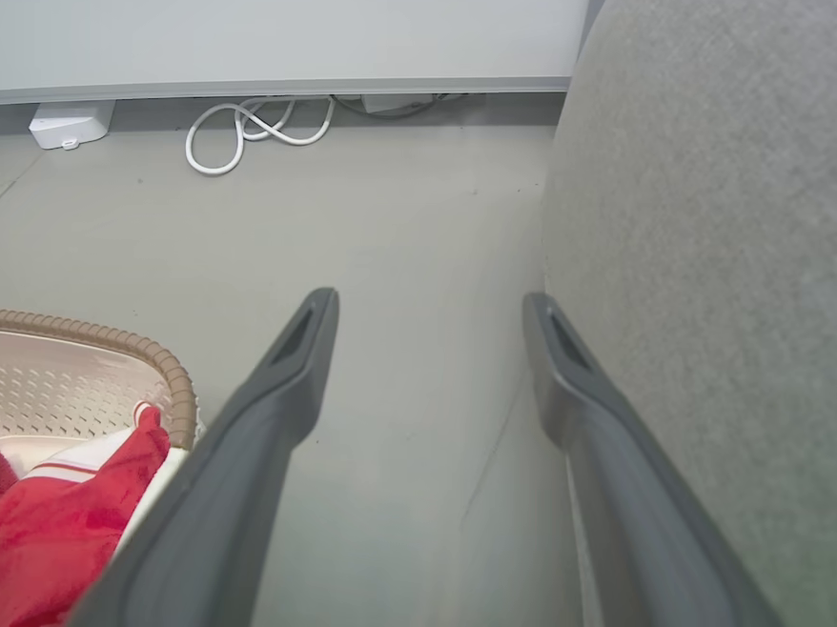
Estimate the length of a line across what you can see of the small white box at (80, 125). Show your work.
Real span ~ 10.4 cm
Edge pixels: (28, 127), (109, 124)
Span in pixels = sqrt((109 - 28)**2 + (127 - 124)**2) = 81 px
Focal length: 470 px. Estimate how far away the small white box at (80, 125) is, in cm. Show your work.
Depth = focal length * real span / span in pixels = 470 * 10.4 / 81 = 60.3 cm
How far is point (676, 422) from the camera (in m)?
0.129
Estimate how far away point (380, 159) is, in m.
0.602
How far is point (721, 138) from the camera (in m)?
0.129
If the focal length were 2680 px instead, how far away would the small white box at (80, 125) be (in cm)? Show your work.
Depth = focal length * real span / span in pixels = 2680 * 10.4 / 81 = 344.1 cm
